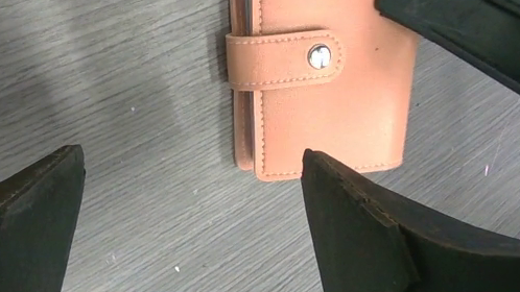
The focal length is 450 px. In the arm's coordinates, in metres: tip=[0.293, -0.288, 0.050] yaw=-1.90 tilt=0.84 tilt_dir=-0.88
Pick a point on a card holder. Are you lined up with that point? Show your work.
Card holder: at (321, 56)
Spot straight below the gripper: (147, 132)
Offset right in the image ~ 0.063 m
Offset up in the image ~ 0.030 m
Image right, in the arm's axes = (cos(yaw), sin(yaw)) = (cos(-1.90), sin(-1.90)) = (-0.323, -0.946)
Image up, in the arm's axes = (-sin(yaw), cos(yaw)) = (0.946, -0.323)
Move = offset right * image right + offset up * image up = 0.063 * (-0.323, -0.946) + 0.030 * (0.946, -0.323) = (0.008, -0.069) m
Goal = tip + move = (0.293, -0.288) + (0.008, -0.069) = (0.301, -0.357) m
Distance to move = sqrt(0.008**2 + (-0.069)**2) = 0.069 m
Lined up (within 0.02 m)? 0.069 >= 0.02, so no
